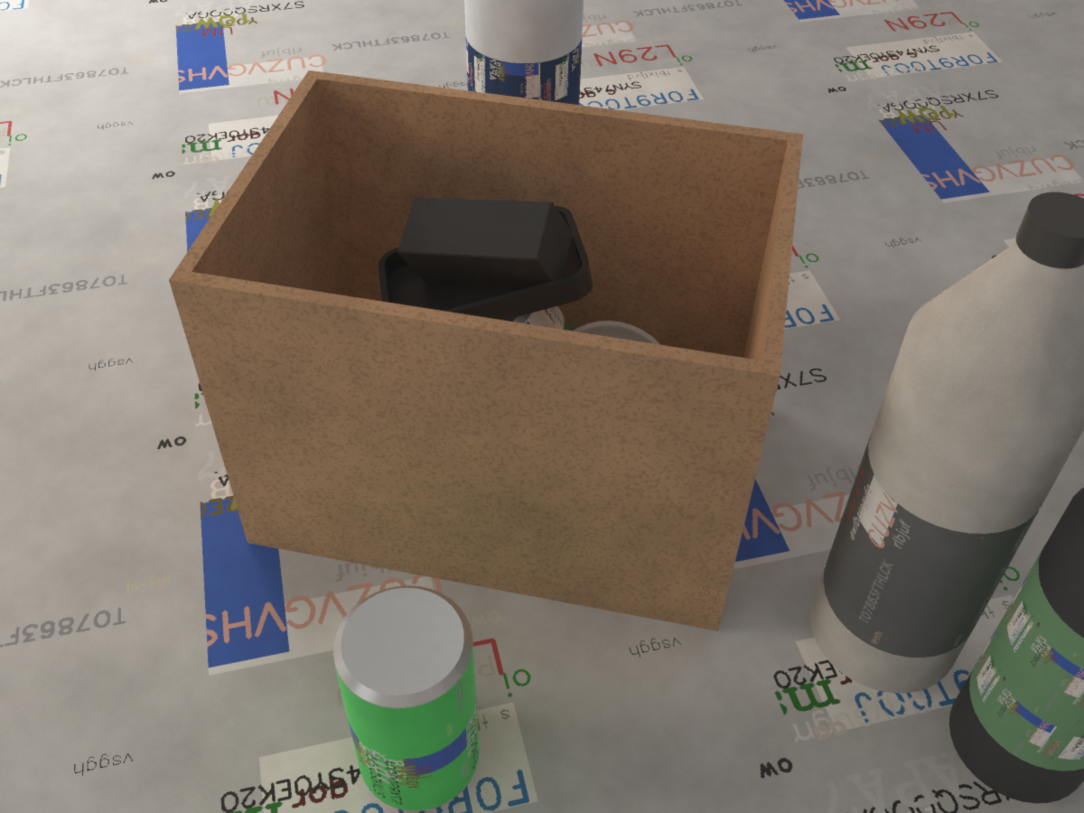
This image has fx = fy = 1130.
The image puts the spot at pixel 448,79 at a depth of 109.3 cm.
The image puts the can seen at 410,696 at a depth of 51.4 cm.
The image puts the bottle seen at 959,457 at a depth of 50.7 cm.
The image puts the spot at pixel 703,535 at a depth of 61.5 cm.
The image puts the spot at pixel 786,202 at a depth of 60.6 cm.
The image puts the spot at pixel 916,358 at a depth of 50.6 cm.
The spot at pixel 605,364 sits 53.6 cm from the camera.
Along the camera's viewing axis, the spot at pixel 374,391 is 58.5 cm out.
